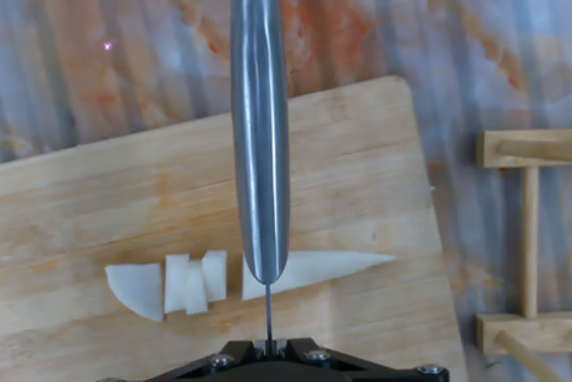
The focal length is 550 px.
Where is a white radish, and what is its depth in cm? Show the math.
Location: (132, 278)
Edge pixels: (114, 294), (161, 291)
Apparent size = √((161 - 114)² + (294 - 291)²) = 47 px
Real size ≈ 2.7 cm
Distance = focal length · real size / apparent size = 550 · 2.7 / 47 = 31.6 cm
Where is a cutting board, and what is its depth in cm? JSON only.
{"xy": [10, 327], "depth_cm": 33.3}
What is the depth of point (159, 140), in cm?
32.3
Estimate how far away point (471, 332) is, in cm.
35.3
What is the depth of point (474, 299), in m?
0.35
